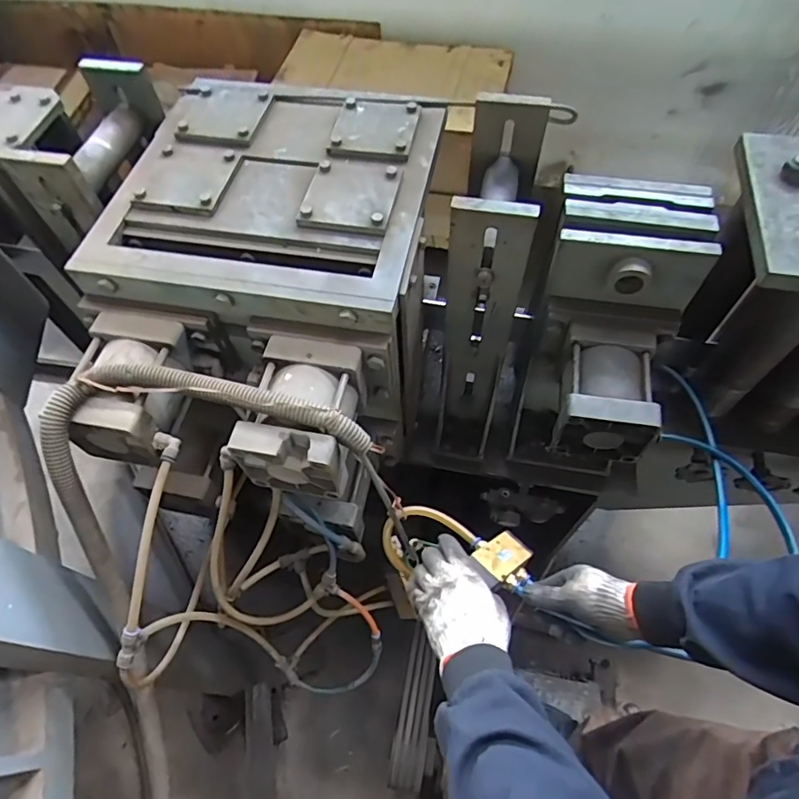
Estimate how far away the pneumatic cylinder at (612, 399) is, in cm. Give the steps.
Edges: (606, 324), (607, 457)
True size ≈ 20.8 cm
Size in pixels = √((607 − 606)² + (457 − 324)²) = 133 px
Focal length ≈ 520 px
Distance = focal length × true size ÷ size in pixels = 520 × 20.8 ÷ 133 = 81.3 cm
